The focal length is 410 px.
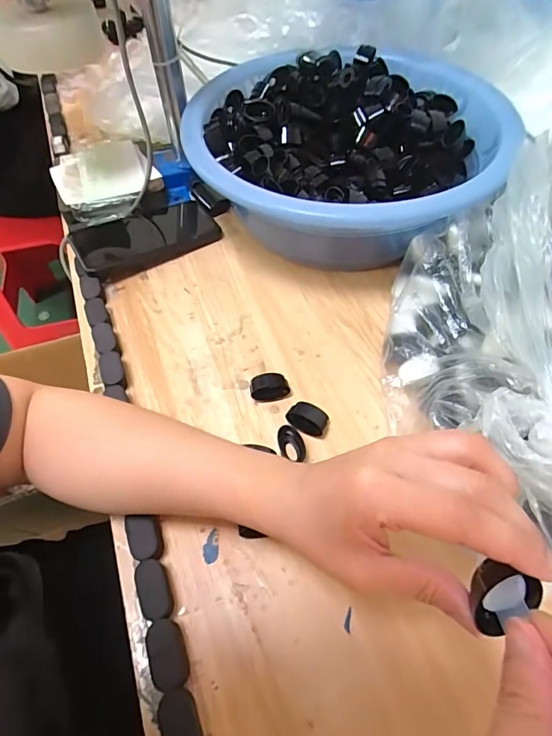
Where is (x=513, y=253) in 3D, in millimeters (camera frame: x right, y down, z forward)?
(168, -81, 289)

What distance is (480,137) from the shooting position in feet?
1.547

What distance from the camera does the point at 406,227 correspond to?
39.2cm

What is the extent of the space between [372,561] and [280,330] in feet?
0.861

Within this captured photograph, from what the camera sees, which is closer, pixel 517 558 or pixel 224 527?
pixel 517 558

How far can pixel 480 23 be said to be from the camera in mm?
470

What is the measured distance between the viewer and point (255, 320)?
424 millimetres

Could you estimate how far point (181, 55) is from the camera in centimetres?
47.6

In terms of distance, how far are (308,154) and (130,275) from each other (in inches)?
10.45

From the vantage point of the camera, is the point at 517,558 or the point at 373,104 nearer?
the point at 517,558

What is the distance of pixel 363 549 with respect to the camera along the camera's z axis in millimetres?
189

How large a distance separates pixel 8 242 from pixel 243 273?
696 millimetres

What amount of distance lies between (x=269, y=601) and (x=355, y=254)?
0.326 meters

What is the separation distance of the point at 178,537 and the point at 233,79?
548 mm

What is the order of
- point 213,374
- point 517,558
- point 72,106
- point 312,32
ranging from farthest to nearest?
1. point 72,106
2. point 312,32
3. point 213,374
4. point 517,558

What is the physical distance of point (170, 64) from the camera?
47.6 cm

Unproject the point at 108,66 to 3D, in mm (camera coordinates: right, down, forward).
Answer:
(-311, -562, 761)

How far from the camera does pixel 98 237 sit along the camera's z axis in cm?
48.5

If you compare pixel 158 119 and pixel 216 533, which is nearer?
pixel 216 533

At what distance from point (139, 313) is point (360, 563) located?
0.337 metres

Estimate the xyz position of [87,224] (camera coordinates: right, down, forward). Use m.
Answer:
(-0.222, -0.169, 0.482)

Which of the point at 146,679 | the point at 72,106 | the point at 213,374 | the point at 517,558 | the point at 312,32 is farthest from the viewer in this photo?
the point at 72,106

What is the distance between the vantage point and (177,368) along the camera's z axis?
39.1cm
